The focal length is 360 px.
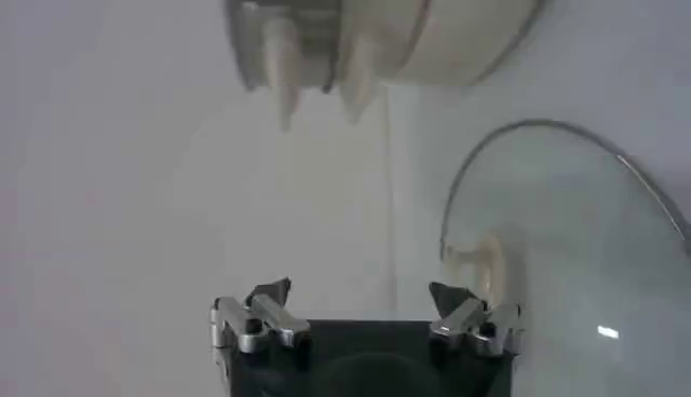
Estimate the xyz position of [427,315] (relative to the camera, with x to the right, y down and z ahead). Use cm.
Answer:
(12.5, 17.4, 52.9)

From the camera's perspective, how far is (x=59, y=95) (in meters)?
0.56

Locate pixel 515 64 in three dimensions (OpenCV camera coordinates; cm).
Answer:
(14.0, -11.0, 28.8)

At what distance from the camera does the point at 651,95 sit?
0.19 metres

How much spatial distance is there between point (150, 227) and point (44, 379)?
304 mm

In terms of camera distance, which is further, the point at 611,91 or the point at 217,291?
the point at 217,291

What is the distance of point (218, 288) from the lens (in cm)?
61.4

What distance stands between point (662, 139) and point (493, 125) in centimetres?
14.7

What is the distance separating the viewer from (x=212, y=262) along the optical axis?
61.2 centimetres

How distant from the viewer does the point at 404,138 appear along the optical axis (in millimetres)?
562

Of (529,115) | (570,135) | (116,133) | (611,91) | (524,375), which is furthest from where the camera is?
(116,133)

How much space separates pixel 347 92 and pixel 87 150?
515 mm

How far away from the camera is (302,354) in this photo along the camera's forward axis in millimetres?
119

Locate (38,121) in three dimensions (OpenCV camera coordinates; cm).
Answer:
(-48.6, -12.4, 56.3)

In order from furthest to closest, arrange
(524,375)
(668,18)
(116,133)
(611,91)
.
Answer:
1. (116,133)
2. (524,375)
3. (611,91)
4. (668,18)

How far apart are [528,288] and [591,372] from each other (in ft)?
0.24

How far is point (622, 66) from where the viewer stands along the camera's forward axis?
0.668 feet

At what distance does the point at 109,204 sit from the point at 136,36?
0.921 feet

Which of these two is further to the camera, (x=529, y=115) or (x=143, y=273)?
(x=143, y=273)

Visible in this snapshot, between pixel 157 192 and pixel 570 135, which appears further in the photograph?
pixel 157 192

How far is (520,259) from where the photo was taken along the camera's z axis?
1.000 ft

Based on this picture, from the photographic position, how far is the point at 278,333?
126mm

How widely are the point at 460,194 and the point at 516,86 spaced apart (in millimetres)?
137
